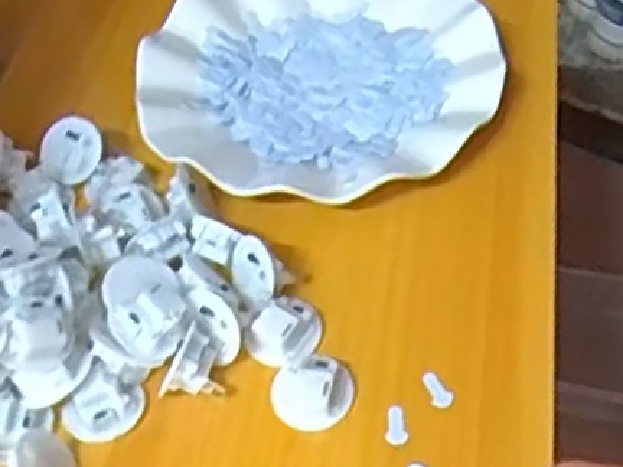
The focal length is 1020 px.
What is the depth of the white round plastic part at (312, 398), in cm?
41.2
